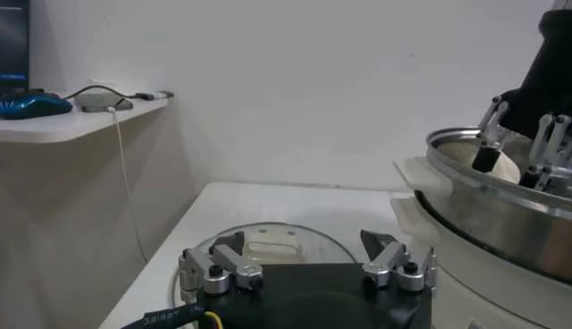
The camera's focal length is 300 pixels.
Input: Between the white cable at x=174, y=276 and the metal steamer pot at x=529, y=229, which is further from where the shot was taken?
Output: the white cable
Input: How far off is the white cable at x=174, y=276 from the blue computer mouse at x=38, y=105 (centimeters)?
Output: 33.7cm
